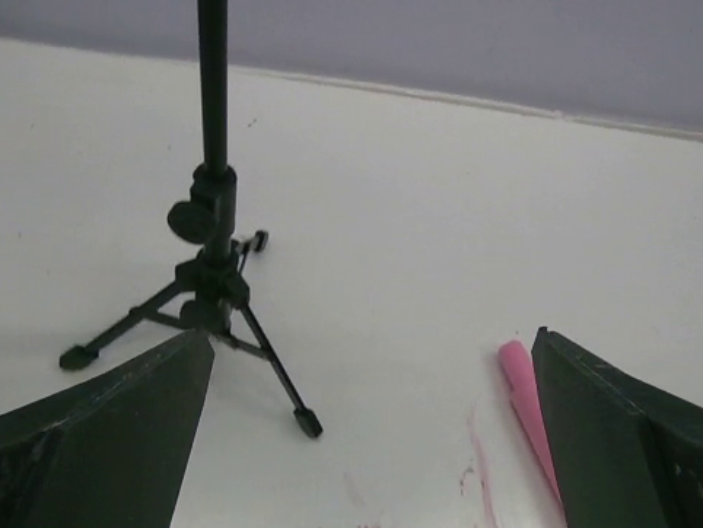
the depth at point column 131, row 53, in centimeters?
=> About 56 cm
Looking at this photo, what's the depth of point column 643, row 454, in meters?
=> About 0.08 m
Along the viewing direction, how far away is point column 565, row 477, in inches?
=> About 5 in
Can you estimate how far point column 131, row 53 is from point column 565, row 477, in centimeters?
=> About 57 cm
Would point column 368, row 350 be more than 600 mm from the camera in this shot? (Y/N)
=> N
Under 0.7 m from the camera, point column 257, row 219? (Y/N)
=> Y
